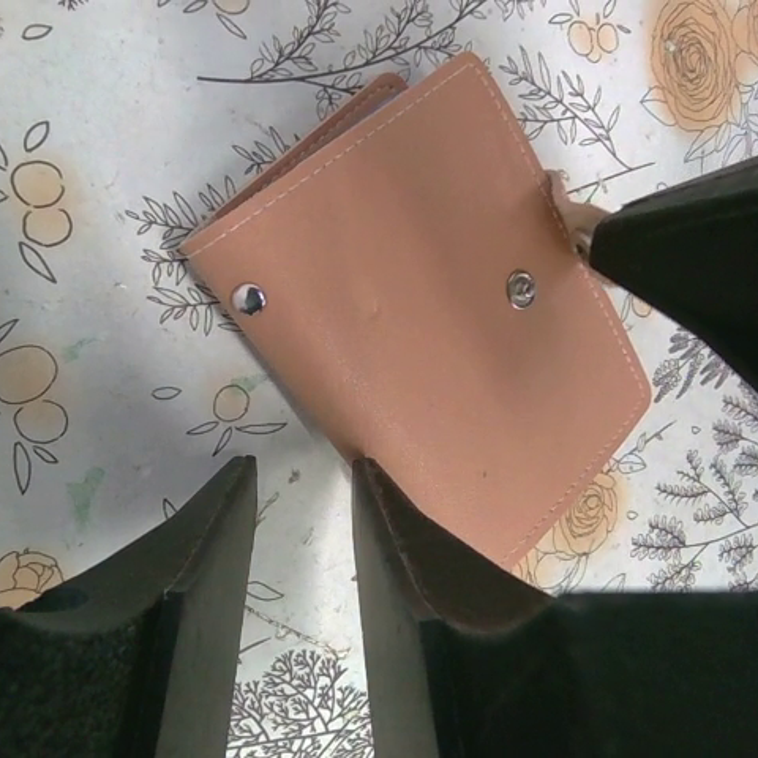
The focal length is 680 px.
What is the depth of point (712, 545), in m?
0.226
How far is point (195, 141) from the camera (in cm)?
14.2
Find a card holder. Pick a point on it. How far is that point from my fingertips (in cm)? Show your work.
Where the fingertips would meet: pixel (304, 472), depth ≈ 14.9 cm
Card holder: pixel (387, 261), depth ≈ 14.4 cm
Forward = object depth - fingertip depth = 14.4 - 14.9 = -0.5 cm
Right of the fingertips ≈ 1.8 cm
Down from the fingertips ≈ -4.5 cm
Total distance = √(forward² + right² + down²) = √((-0.5)² + 1.8² + (-4.5)²) = 4.9 cm
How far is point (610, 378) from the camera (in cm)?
17.0
